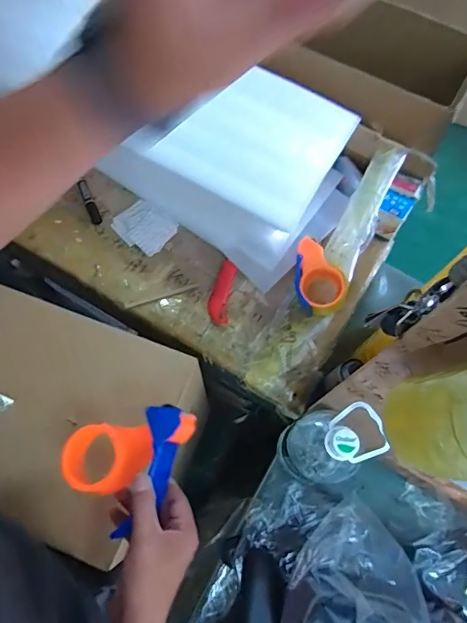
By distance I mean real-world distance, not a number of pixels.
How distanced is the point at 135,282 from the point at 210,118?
12.97 inches

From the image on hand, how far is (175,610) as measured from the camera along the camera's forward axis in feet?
2.431

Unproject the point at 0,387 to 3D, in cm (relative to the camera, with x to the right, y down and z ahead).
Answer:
(-34.9, 11.4, 62.6)

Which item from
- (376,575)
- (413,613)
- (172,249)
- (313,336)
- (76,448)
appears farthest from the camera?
(172,249)

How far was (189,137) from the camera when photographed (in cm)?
69.7

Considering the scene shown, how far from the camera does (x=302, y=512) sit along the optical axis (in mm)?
677

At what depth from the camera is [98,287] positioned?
81.0 cm

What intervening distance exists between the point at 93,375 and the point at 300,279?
38.9 centimetres

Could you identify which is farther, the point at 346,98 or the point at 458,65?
the point at 458,65

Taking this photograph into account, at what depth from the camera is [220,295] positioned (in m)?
0.808

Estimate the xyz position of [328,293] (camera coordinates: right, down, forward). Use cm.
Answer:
(18.1, -3.5, 79.9)

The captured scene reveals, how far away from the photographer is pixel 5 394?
2.037 ft

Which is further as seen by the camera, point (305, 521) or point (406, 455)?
point (305, 521)

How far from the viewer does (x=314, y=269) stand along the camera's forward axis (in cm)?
75.9

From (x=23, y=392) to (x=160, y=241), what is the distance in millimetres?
388

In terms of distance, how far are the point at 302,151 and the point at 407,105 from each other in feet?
0.817

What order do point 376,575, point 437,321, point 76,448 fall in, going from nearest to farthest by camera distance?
point 437,321
point 76,448
point 376,575

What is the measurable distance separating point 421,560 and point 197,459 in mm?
868

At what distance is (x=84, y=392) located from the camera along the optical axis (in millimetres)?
617

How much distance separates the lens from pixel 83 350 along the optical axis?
0.641m

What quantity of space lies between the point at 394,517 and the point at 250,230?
0.580 metres

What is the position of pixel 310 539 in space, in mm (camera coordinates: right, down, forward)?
(118, 352, 646)

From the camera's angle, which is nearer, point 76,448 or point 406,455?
point 406,455
